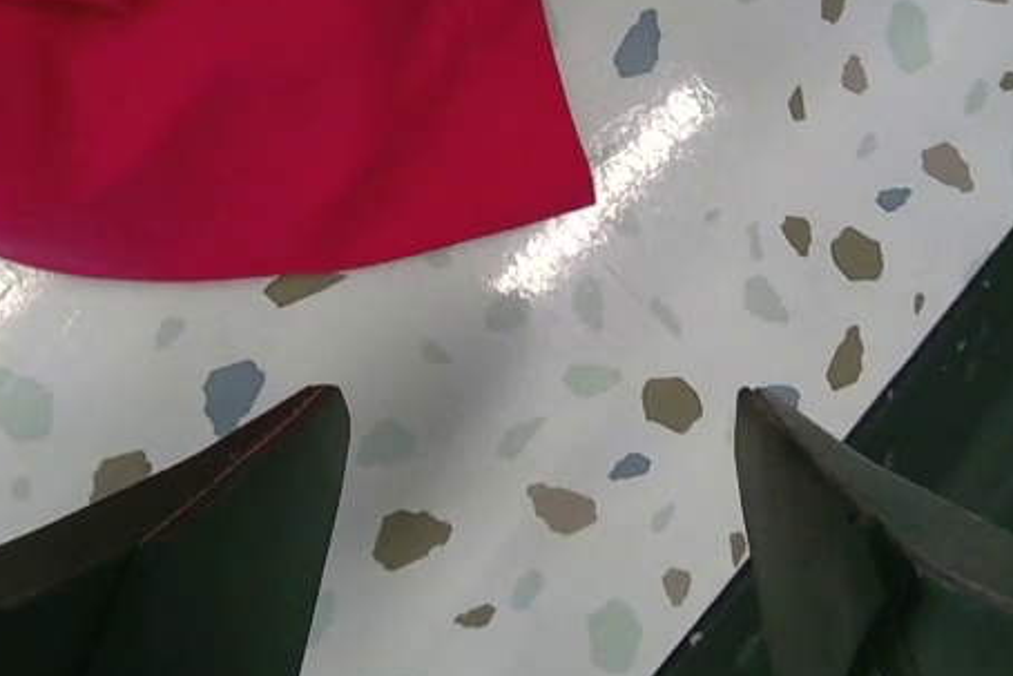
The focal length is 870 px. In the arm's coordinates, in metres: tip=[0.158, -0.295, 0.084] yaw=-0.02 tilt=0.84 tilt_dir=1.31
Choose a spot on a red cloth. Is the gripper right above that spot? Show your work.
Red cloth: at (201, 21)
Spot straight below the gripper: (470, 349)
Error right in the picture ≈ -0.059 m
Error up in the picture ≈ 0.072 m
Picture right, in the arm's axes = (cos(yaw), sin(yaw)) = (cos(-0.02), sin(-0.02)) = (1.000, -0.020)
Picture up, in the arm's axes = (-sin(yaw), cos(yaw)) = (0.020, 1.000)
Move = error right × picture right + error up × picture up = -0.059 × (1.000, -0.020) + 0.072 × (0.020, 1.000) = (-0.058, 0.073) m
Target = tip + move = (0.158, -0.295) + (-0.058, 0.073) = (0.100, -0.222) m
Distance to move = √((-0.058)² + 0.073²) = 0.093 m
Lined up (within 0.02 m)? 0.093 ≥ 0.02, so no
